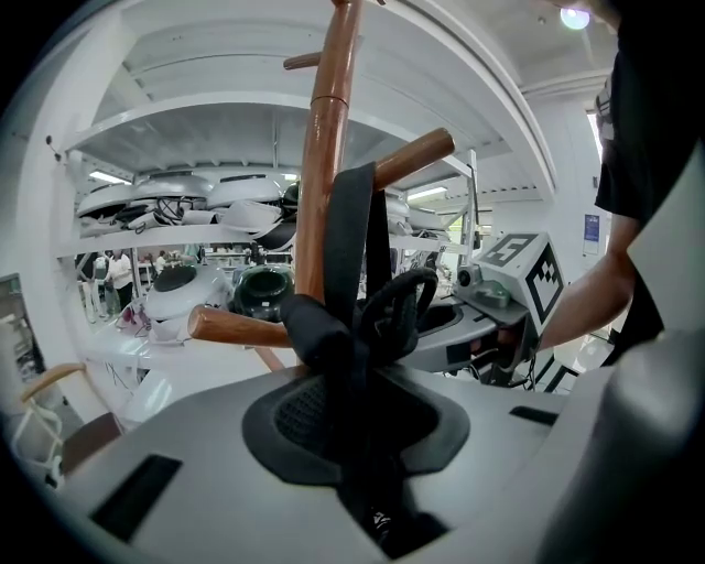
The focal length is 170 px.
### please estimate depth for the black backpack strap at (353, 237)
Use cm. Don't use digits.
ten centimetres

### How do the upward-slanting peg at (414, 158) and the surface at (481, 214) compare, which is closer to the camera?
the upward-slanting peg at (414, 158)

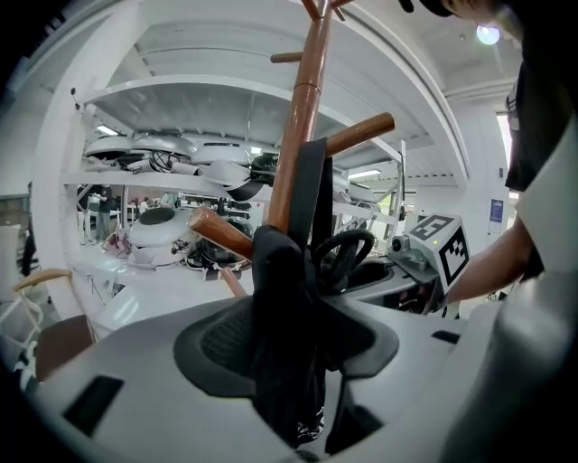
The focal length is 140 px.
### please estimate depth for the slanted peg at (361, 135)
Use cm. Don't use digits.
ten centimetres

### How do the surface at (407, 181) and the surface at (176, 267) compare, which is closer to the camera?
the surface at (176, 267)

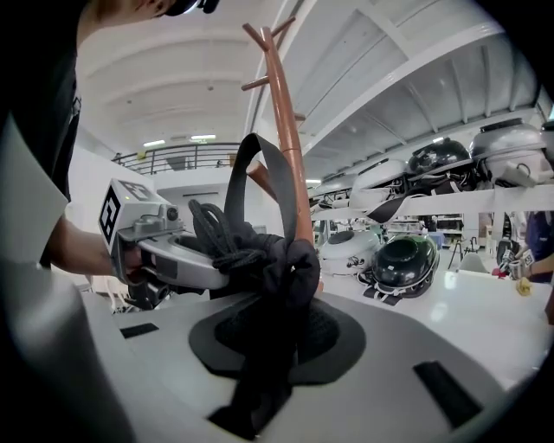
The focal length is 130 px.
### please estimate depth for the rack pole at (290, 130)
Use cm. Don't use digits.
eighteen centimetres

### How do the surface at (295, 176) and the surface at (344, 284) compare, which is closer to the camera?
the surface at (295, 176)

